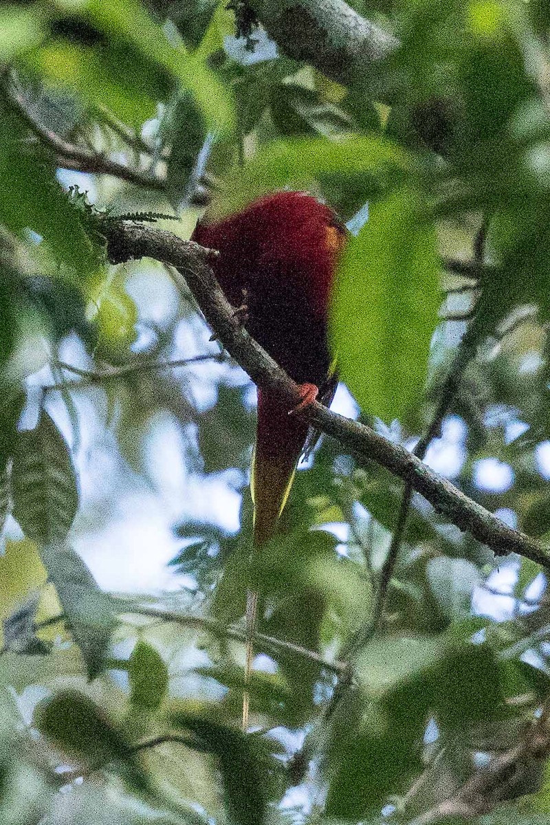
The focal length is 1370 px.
nearer of point x=128, y=73 and the thin twig located at x=421, y=451:
point x=128, y=73
depth of point x=317, y=683:
109cm
the tree branch located at x=126, y=370 observed depth:
126cm
